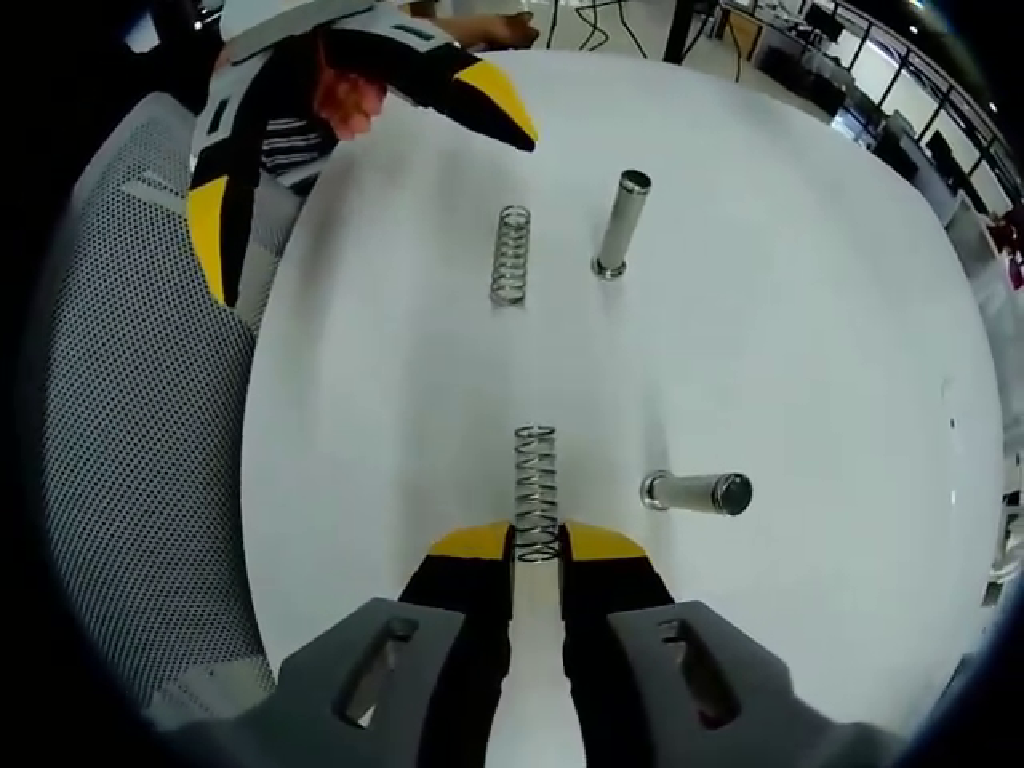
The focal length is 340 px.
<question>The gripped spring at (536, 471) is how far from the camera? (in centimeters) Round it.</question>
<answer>About 13 centimeters.</answer>
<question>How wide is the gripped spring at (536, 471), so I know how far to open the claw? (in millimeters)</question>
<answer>My estimate is 15 millimeters.</answer>
